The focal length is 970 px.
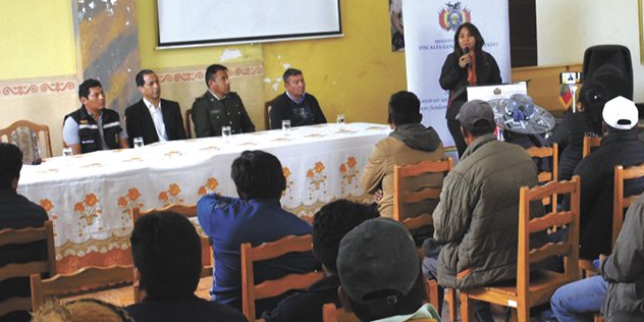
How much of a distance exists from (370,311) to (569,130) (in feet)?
11.4

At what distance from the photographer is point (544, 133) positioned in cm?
560

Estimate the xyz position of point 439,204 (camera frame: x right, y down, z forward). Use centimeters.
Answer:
(49, 18, 403)

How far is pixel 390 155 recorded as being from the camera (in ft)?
16.4

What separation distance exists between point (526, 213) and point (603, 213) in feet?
2.21

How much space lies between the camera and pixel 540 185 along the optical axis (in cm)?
387

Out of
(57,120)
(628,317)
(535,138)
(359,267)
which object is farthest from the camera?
(57,120)

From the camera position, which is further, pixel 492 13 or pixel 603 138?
pixel 492 13

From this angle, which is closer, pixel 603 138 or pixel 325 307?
pixel 325 307

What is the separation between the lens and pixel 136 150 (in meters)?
6.41

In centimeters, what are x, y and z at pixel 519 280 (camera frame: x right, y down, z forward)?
(78, 47, 381)

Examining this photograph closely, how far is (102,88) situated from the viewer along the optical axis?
769 centimetres

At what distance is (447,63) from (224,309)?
5.31 meters

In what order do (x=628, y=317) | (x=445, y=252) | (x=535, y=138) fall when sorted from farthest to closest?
(x=535, y=138), (x=445, y=252), (x=628, y=317)

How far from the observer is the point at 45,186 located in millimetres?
5494

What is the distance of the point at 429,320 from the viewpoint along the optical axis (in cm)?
196

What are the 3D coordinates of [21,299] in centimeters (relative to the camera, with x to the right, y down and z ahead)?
(-108, 50, 366)

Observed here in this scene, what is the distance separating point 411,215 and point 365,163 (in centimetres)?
214

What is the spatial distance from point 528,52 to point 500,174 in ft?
19.4

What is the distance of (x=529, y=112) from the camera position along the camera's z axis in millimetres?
5423

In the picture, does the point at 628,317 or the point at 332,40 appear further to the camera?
the point at 332,40

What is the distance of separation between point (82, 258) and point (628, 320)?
3388mm

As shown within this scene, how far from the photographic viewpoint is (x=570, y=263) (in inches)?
156
